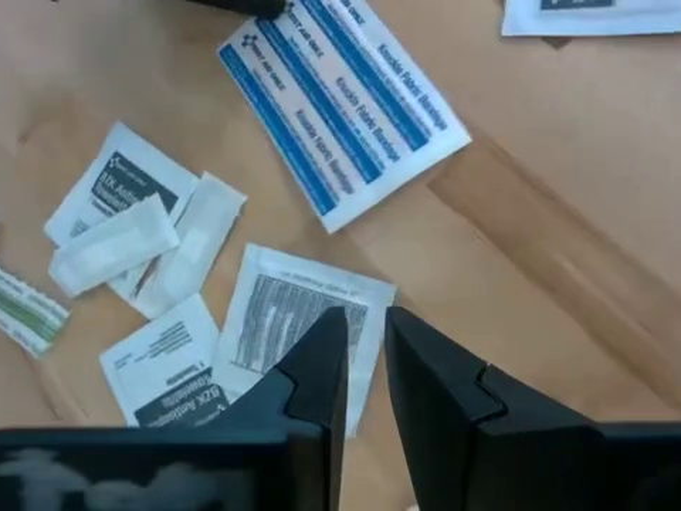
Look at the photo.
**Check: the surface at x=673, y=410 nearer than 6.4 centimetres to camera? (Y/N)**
N

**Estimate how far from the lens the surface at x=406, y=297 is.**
15.1 centimetres

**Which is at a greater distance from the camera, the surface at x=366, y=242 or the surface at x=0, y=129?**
the surface at x=0, y=129

